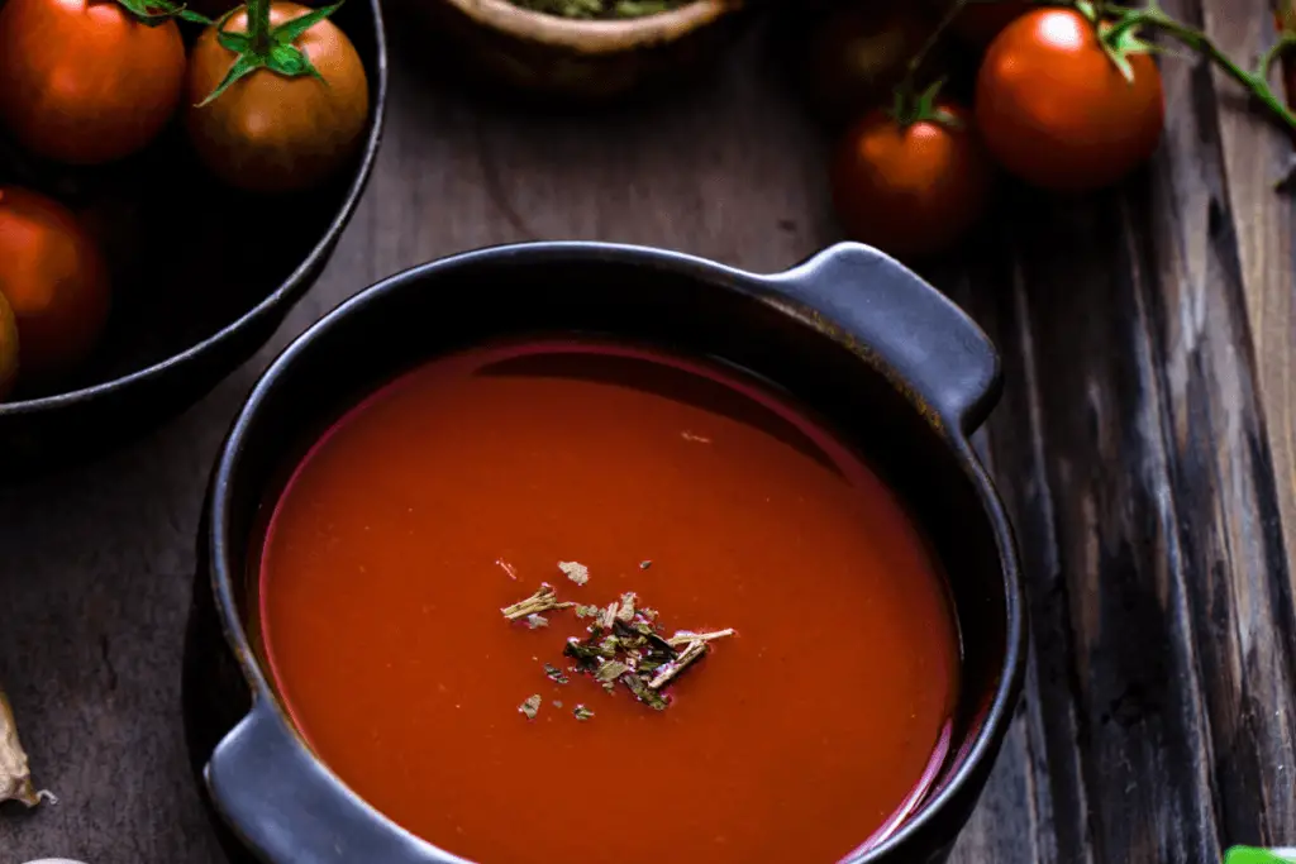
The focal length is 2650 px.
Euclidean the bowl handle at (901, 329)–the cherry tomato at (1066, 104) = 7.6 centimeters.
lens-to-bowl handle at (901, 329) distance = 40.7 centimeters.
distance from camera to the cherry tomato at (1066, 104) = 46.1 centimeters.
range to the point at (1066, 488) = 45.8 centimeters.
